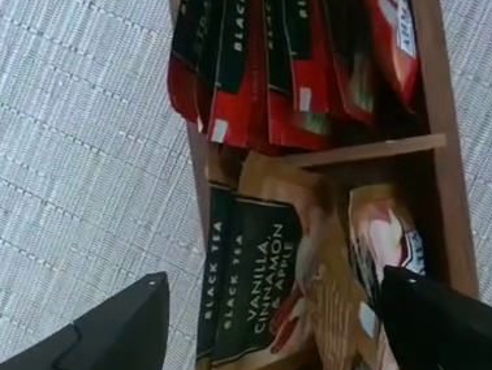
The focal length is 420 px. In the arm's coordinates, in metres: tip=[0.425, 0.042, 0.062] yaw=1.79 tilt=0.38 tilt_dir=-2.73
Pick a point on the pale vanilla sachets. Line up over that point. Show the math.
Pale vanilla sachets: at (249, 287)
Spot straight below the gripper: (271, 280)
Gap right in the image ≈ -0.005 m
Gap up in the image ≈ -0.001 m
Image right, in the arm's axes = (cos(yaw), sin(yaw)) = (cos(1.79), sin(1.79)) = (-0.217, 0.976)
Image up, in the arm's axes = (-sin(yaw), cos(yaw)) = (-0.976, -0.217)
Move = gap right × image right + gap up × image up = -0.005 × (-0.217, 0.976) + (-0.001) × (-0.976, -0.217) = (0.002, -0.005) m
New position = tip + move = (0.425, 0.042) + (0.002, -0.005) = (0.427, 0.037) m
Distance to move = √(0.002² + (-0.005)²) = 0.005 m
Lined up to begin with (within 0.02 m)? 0.005 < 0.02, so yes
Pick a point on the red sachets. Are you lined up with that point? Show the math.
Red sachets: at (268, 59)
Spot straight below the gripper: (271, 280)
Gap right in the image ≈ 0.001 m
Gap up in the image ≈ 0.053 m
Image right, in the arm's axes = (cos(yaw), sin(yaw)) = (cos(1.79), sin(1.79)) = (-0.217, 0.976)
Image up, in the arm's axes = (-sin(yaw), cos(yaw)) = (-0.976, -0.217)
Move = gap right × image right + gap up × image up = 0.001 × (-0.217, 0.976) + 0.053 × (-0.976, -0.217) = (-0.052, -0.011) m
New position = tip + move = (0.425, 0.042) + (-0.052, -0.011) = (0.373, 0.031) m
Distance to move = √((-0.052)² + (-0.011)²) = 0.053 m
Lined up (within 0.02 m)? 0.053 ≥ 0.02, so no
